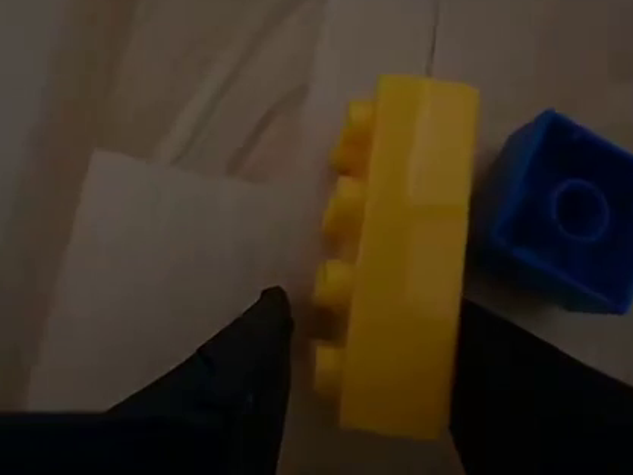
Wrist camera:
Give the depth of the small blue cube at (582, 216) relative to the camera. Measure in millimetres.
103 millimetres
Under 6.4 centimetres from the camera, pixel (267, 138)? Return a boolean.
False
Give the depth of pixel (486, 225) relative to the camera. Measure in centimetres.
10.4 centimetres
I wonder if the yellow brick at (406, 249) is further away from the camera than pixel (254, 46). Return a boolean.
False
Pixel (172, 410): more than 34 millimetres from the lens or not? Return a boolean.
True
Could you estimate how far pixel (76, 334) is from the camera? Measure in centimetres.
11.2 centimetres
